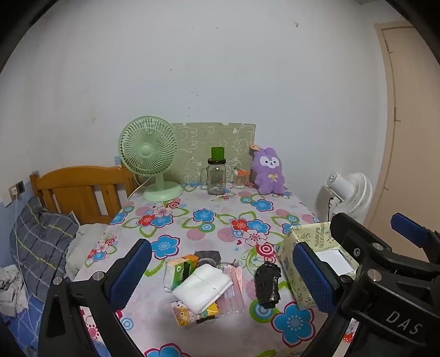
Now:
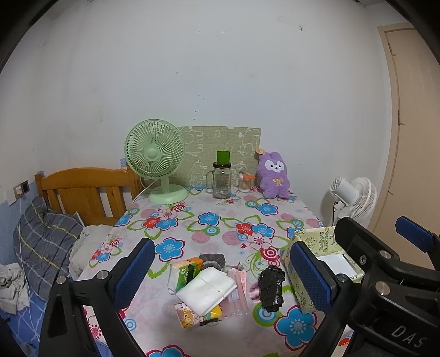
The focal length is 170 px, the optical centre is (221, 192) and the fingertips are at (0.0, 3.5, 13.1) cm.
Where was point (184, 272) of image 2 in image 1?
[180, 269]
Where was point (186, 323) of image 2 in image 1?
[182, 321]
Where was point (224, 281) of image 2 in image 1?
[220, 278]
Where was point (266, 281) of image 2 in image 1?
[262, 277]
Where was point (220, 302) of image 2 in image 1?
[216, 299]
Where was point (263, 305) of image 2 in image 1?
[259, 302]
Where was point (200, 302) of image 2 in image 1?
[196, 300]
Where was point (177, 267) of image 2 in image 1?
[172, 264]
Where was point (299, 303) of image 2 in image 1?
[296, 299]
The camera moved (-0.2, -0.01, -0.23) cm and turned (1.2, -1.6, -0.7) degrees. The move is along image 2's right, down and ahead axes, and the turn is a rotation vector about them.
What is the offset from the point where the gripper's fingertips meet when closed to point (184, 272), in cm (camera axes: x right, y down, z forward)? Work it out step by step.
Same point in image 1: (180, 269)
Lens distortion: too large to triangulate
Depth by eye ≈ 27.1 cm
Right of the camera ≈ -6.5 cm
Down from the camera ≈ 14.2 cm
Offset = (right, down, depth) − fingertips = (-6.5, 14.2, 27.1) − (0.0, 3.5, 13.1) = (-6.5, 10.7, 14.0) cm
Would the fingertips close on that exact spot? no
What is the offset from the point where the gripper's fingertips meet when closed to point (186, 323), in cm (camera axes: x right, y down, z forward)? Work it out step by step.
Same point in image 1: (182, 321)
Lens distortion: too large to triangulate
Depth by eye ≈ 20.9 cm
Right of the camera ≈ -5.7 cm
Down from the camera ≈ 21.2 cm
Offset = (right, down, depth) − fingertips = (-5.7, 21.2, 20.9) − (0.0, 3.5, 13.1) = (-5.7, 17.7, 7.8) cm
Would the fingertips close on that exact spot? no
